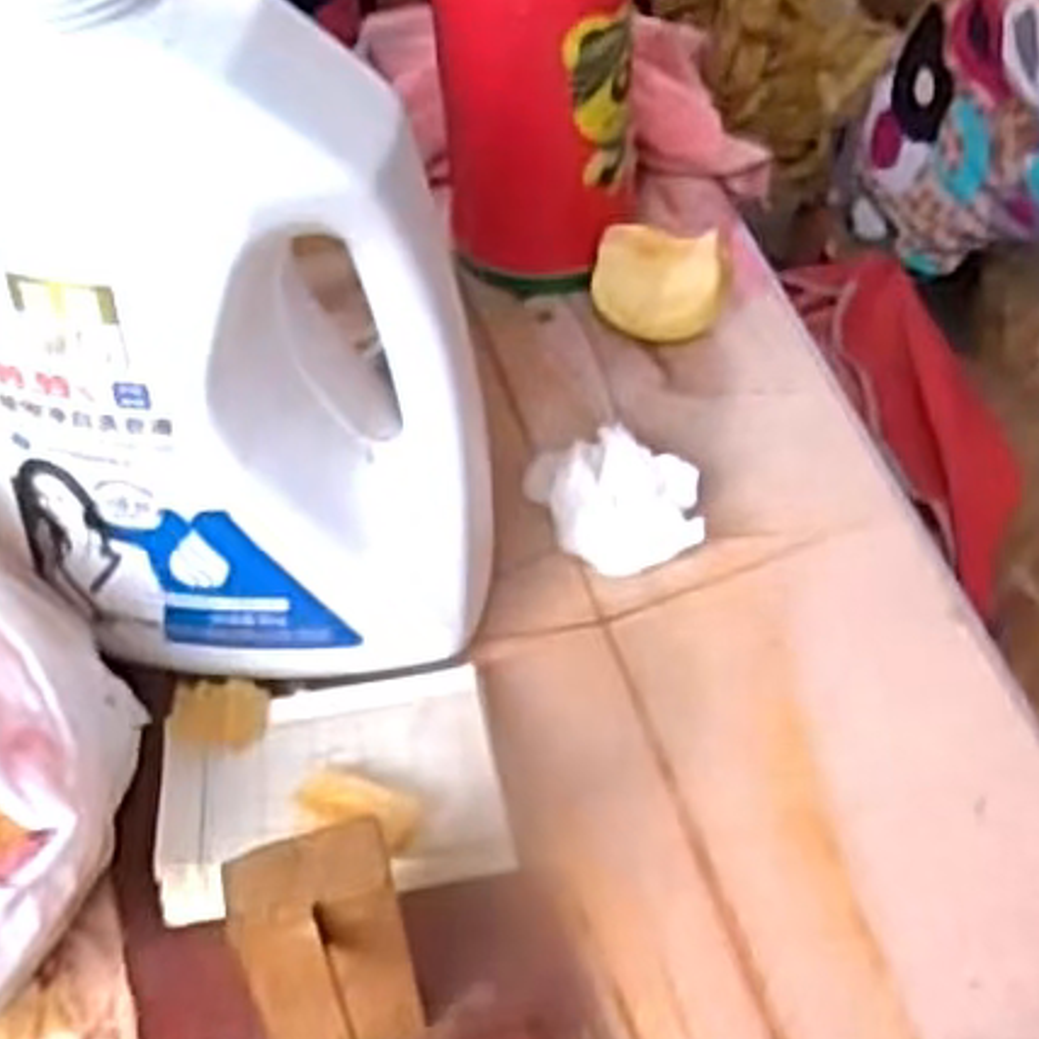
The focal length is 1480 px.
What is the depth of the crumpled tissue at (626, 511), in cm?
53.1
